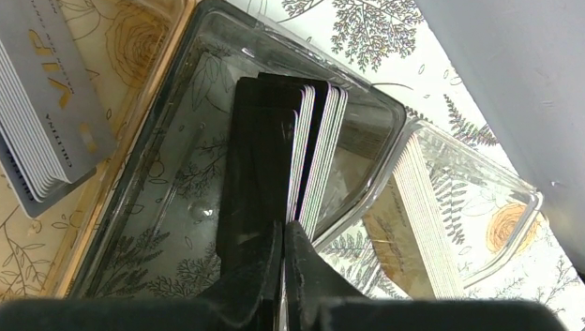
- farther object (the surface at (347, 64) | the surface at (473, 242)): the surface at (473, 242)
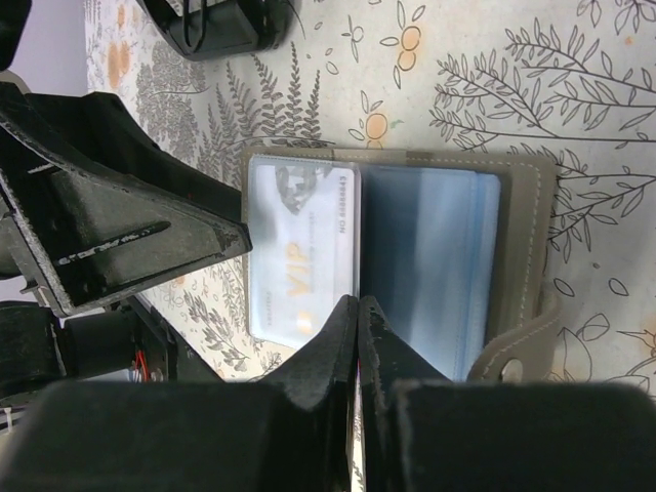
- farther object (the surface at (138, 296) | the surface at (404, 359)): the surface at (138, 296)
